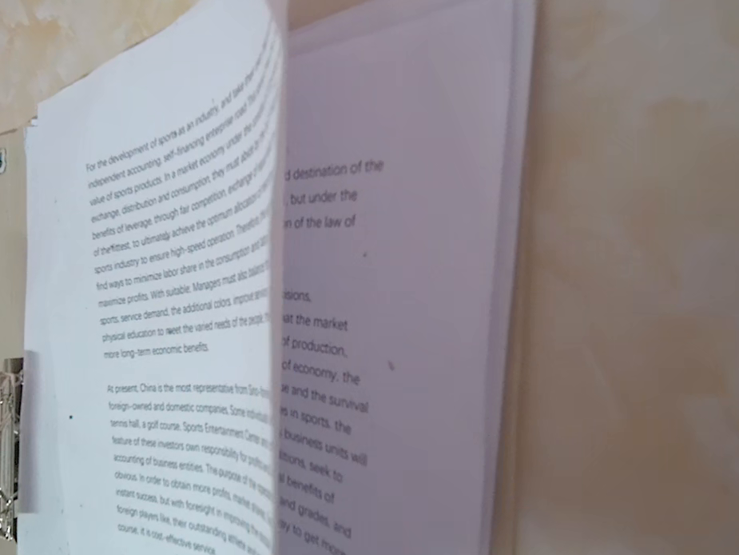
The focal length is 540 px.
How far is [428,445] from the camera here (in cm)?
13.3

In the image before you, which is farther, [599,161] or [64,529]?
[64,529]

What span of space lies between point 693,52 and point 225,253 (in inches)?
4.72

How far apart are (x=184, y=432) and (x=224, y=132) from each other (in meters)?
0.094

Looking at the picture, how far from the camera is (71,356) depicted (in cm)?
20.9

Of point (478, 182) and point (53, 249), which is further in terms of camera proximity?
point (53, 249)

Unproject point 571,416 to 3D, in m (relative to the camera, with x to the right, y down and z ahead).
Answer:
(0.041, 0.028, 0.121)

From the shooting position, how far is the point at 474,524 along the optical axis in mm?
128

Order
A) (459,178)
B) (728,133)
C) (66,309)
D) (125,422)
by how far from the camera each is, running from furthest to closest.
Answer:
(66,309)
(125,422)
(459,178)
(728,133)

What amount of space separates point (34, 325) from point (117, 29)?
12.8cm

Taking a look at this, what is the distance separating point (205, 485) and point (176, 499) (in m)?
0.016

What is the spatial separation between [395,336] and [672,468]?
0.060 metres

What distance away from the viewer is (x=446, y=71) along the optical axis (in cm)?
13.3

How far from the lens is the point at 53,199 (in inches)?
8.79

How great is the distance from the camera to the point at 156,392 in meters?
0.181

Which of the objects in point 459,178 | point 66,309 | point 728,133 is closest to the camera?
point 728,133

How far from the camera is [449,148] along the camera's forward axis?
0.132 m

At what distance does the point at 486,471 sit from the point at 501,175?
6.2 cm

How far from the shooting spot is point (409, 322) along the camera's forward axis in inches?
5.37

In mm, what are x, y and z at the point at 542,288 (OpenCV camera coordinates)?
(35, 3, 124)

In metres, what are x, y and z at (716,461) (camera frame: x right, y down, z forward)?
(0.061, 0.032, 0.109)

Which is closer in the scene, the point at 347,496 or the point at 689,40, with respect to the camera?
the point at 689,40

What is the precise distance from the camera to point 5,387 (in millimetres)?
217
